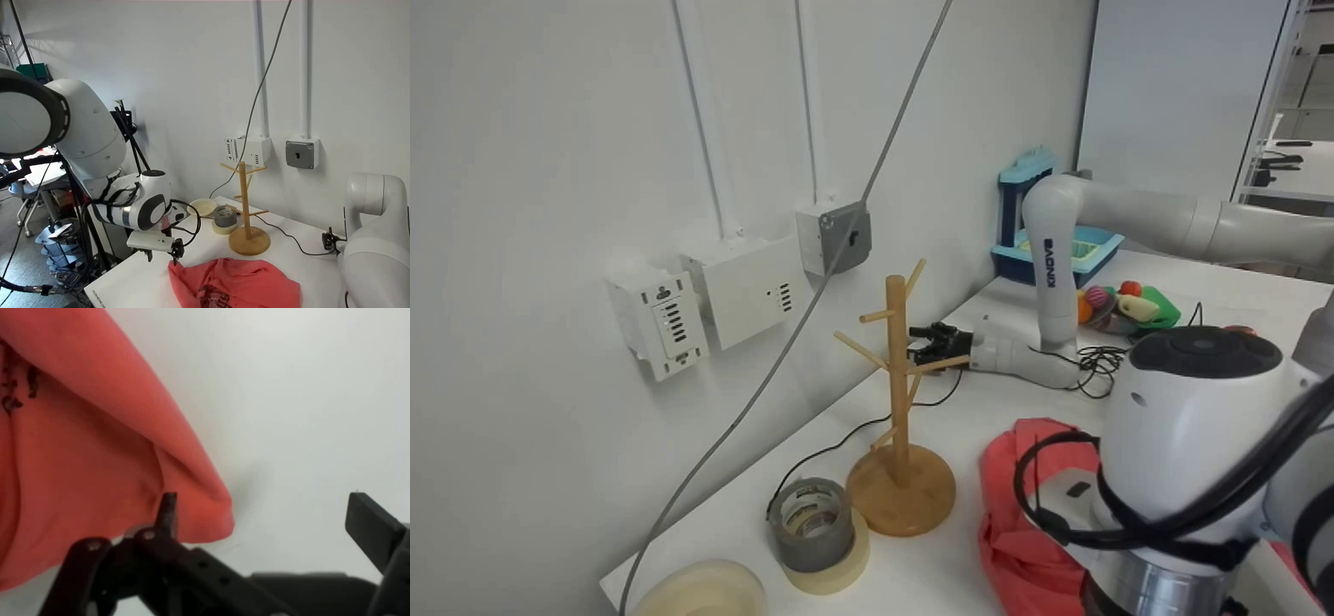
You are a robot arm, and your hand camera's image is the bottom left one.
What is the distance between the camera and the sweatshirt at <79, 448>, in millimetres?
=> Roughly 199 mm from the viewpoint.
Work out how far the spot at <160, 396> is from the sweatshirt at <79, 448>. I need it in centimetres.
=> About 7.0 cm.
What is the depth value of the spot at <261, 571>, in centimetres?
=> Roughly 26.5 cm.
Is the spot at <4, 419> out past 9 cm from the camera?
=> Yes
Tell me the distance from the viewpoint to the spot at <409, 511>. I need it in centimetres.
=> 27.1 cm, roughly.
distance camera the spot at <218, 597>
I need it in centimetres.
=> I'd estimate 8.0 cm.
